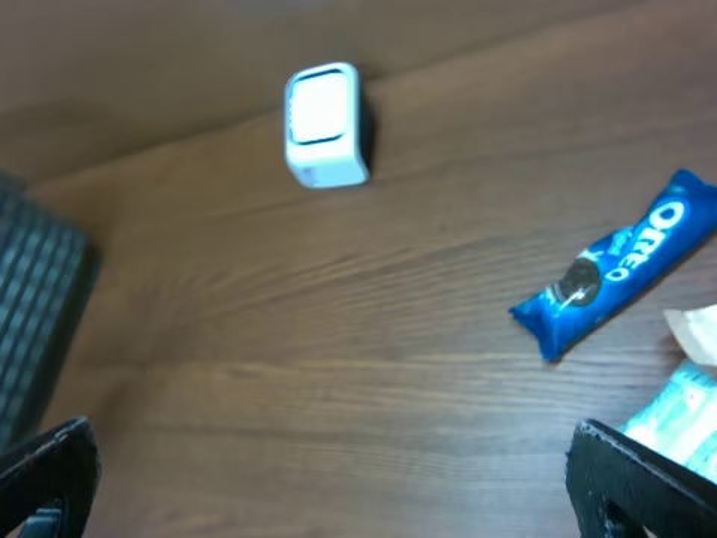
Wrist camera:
Question: Find the depth of the surface at (423,505).
Answer: 16.9in.

Question: Taking depth into account, what's the distance between the surface at (136,259) and the surface at (584,413)?
Answer: 24.6in.

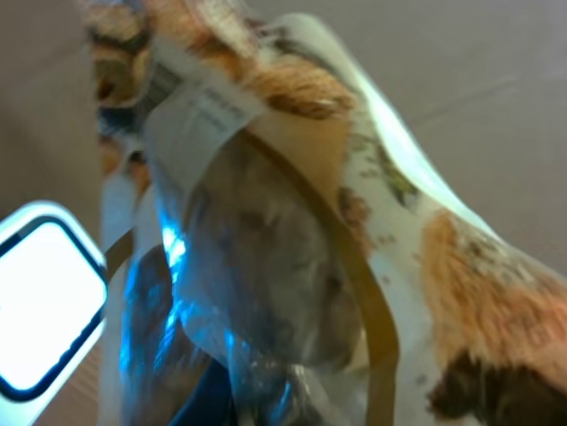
Question: Find the depth of the surface at (4,348).
Answer: 7.0in.

Question: Taking depth into account, what's the distance between the surface at (500,109) and the surface at (476,22)?
Answer: 2.6in.

